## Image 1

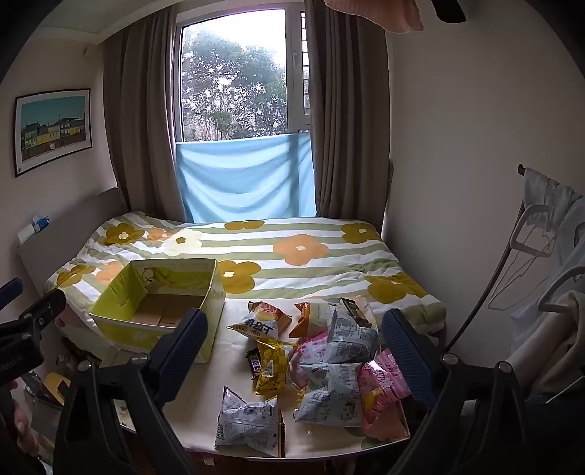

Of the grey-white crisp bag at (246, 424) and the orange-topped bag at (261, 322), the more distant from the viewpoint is the orange-topped bag.
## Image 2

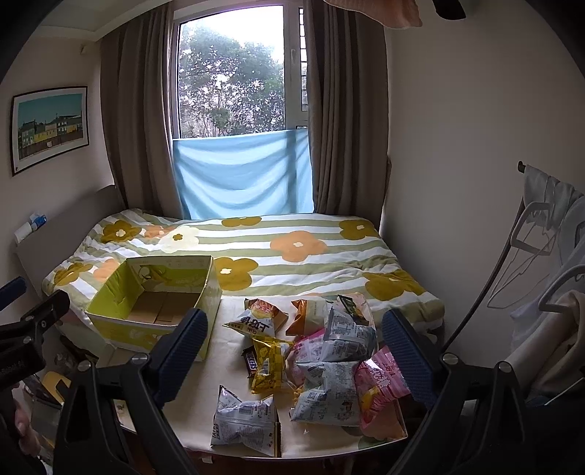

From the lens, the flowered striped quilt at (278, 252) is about 118.1 cm away.
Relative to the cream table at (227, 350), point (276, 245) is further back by 77.2 cm.
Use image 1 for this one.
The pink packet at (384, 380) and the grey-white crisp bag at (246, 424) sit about 23.8 cm from each other.
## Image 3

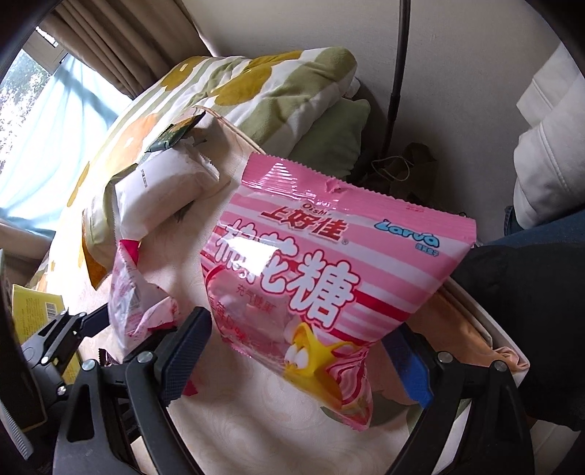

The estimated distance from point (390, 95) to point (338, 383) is 72.0 cm.
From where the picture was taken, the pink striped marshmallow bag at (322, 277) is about 6.9 cm away.
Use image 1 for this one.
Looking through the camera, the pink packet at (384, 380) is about 31.5 cm away.
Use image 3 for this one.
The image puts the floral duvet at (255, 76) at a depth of 40.3 cm.
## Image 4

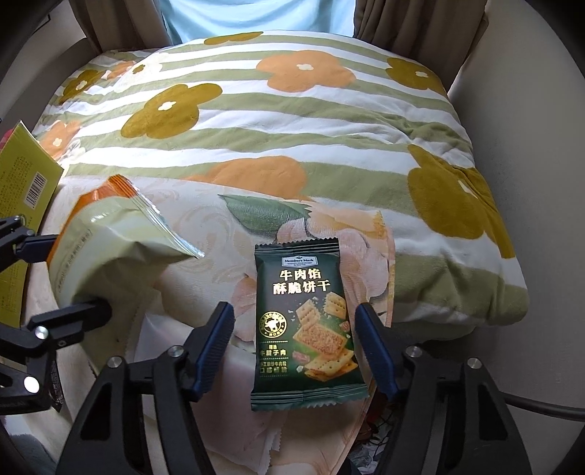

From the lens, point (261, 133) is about 43.0 cm away.
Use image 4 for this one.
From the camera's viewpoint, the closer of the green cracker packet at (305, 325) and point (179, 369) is point (179, 369).
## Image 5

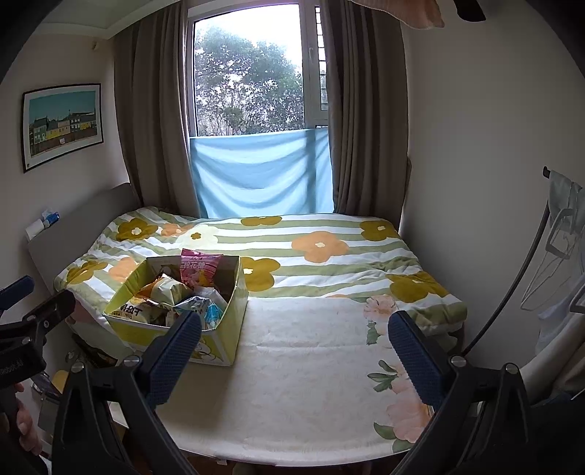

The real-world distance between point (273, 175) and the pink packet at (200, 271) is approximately 136.6 cm.
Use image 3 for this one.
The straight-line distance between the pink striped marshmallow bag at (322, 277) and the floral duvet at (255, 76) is 53.7 cm.
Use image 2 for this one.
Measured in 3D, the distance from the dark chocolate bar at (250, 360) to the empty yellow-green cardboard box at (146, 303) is 38.6 cm.
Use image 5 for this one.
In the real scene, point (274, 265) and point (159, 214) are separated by 113.4 cm, point to point.
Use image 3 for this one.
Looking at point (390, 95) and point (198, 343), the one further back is point (390, 95).
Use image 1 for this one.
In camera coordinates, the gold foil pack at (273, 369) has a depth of 38.6 cm.
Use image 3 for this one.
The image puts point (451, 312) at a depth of 10.5 cm.
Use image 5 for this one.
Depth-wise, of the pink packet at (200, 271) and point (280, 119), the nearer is the pink packet at (200, 271).
